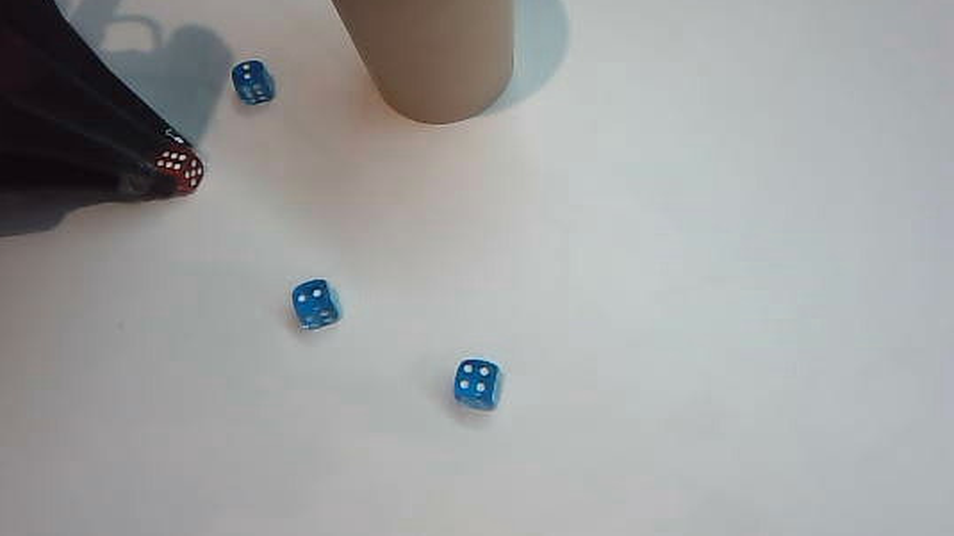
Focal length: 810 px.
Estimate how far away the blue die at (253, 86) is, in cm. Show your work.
Physical span ≈ 1.5 cm
Opposite edges: (245, 61), (259, 101)
Apparent span = sqrt((259 - 245)^2 + (101 - 61)^2) = 42 px
Depth = focal length * physical span / apparent span = 810 * 1.5 / 42 = 28.9 cm
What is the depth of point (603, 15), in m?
0.312
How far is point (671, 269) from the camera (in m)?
0.256
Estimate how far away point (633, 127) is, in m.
0.285
